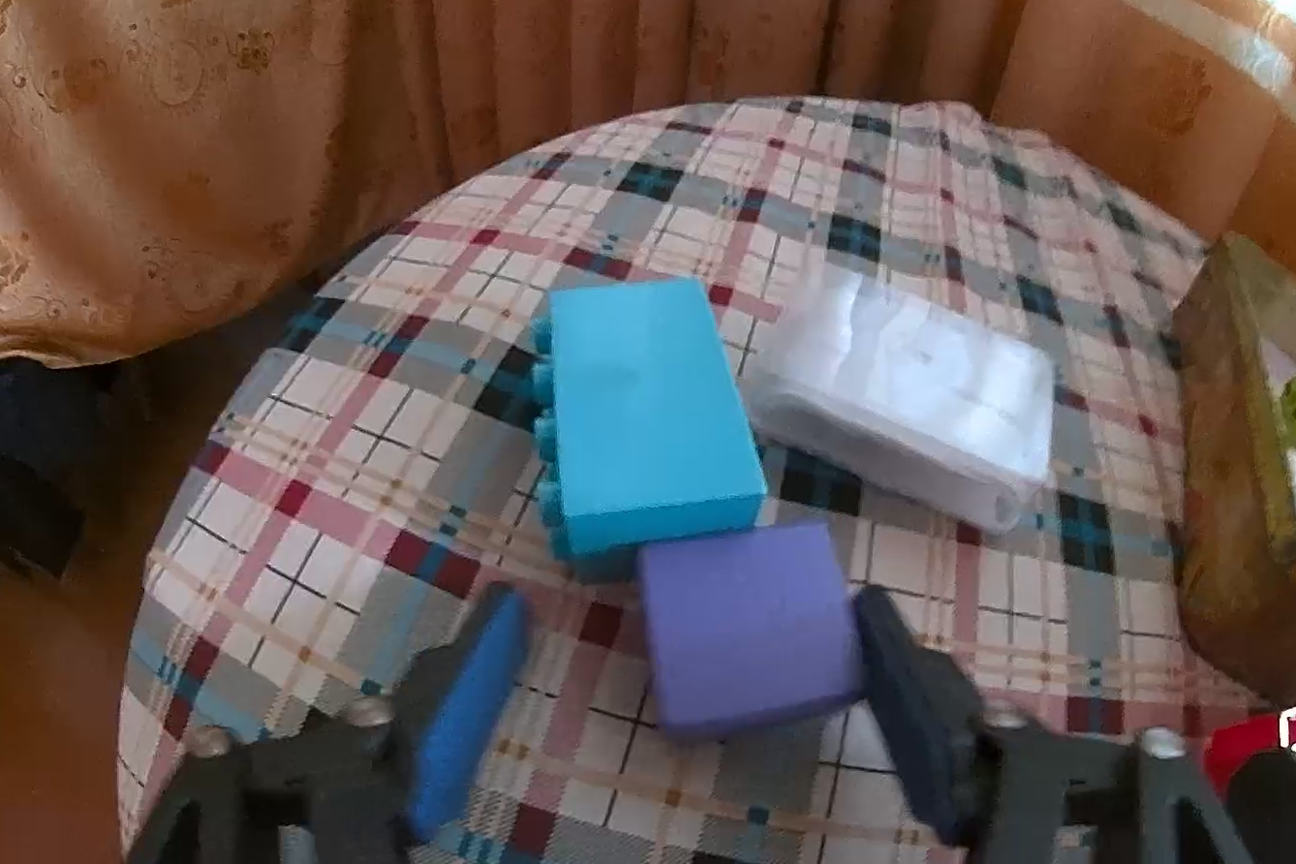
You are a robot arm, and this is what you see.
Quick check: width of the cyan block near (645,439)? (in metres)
around 0.042 metres
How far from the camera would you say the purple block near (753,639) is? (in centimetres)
around 10.3 centimetres
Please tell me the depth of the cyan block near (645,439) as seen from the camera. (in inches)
around 4.5 inches
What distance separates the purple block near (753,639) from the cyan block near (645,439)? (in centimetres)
around 4.3 centimetres
